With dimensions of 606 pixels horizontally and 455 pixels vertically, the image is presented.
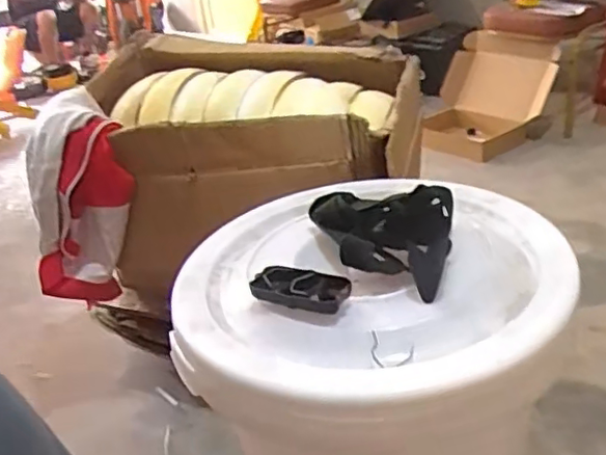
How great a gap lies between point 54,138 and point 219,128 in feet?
1.052

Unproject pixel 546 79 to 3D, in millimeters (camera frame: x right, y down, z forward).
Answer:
(899, -546, 2322)

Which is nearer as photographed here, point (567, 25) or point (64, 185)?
point (64, 185)

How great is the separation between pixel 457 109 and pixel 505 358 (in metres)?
2.145

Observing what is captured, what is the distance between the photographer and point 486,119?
8.147 feet

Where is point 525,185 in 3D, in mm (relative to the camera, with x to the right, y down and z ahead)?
(691, -131, 1954)

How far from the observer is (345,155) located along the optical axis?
40.12 inches

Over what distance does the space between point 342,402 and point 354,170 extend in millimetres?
515

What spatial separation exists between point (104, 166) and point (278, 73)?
377 mm

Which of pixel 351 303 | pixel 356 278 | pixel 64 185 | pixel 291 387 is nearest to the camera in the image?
pixel 291 387

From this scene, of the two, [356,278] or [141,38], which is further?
[141,38]

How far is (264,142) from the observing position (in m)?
1.052

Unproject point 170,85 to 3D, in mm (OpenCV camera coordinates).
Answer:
(-270, -290, 1297)

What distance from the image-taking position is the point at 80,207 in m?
1.175

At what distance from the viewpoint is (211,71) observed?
1.272 m

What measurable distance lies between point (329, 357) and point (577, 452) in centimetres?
72.8

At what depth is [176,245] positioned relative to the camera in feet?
3.865

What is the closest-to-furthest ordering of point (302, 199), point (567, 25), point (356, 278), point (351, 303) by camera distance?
1. point (351, 303)
2. point (356, 278)
3. point (302, 199)
4. point (567, 25)

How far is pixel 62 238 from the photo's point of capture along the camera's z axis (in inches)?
48.78

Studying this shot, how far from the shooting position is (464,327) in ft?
2.116

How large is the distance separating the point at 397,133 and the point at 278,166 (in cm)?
20.7

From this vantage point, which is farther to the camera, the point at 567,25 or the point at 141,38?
the point at 567,25

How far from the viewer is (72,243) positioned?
49.19 inches
